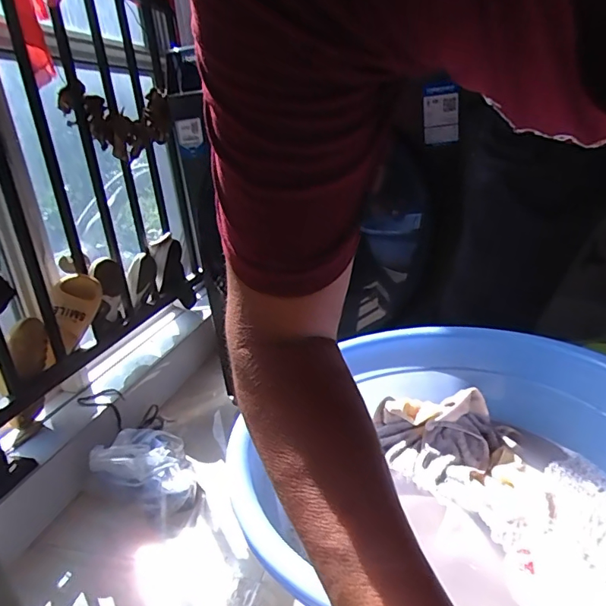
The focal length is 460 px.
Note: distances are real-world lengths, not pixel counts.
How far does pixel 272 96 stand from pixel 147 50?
4.600ft

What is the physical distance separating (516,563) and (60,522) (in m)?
0.911

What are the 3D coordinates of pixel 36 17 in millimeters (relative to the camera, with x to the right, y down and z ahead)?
(-546, -583, 949)

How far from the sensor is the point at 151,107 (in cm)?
117.9

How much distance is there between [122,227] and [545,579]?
58.46 inches

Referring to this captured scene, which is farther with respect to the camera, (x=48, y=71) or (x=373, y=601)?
(x=48, y=71)

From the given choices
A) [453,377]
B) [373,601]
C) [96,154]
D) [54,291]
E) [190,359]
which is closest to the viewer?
[373,601]

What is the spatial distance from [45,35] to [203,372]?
3.160ft

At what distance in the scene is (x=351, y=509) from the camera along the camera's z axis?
9.31 inches

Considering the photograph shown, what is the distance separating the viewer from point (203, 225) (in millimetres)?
1065

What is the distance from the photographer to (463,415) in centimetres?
55.1

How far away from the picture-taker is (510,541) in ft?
1.401

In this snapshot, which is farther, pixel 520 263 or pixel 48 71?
pixel 48 71

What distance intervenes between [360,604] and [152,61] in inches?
59.90

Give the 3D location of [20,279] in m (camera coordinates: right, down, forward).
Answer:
(-0.645, -0.055, 1.062)

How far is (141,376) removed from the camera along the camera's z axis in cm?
128.6

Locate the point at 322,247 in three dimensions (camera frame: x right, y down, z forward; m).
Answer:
(0.010, -0.030, 0.247)

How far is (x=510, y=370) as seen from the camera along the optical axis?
22.32 inches

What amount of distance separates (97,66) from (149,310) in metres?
0.650

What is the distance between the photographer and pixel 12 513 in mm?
864

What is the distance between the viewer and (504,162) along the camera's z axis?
53.5 centimetres

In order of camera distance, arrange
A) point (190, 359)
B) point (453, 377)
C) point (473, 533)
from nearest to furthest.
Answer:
point (473, 533) < point (453, 377) < point (190, 359)

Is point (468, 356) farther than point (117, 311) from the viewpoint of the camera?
No
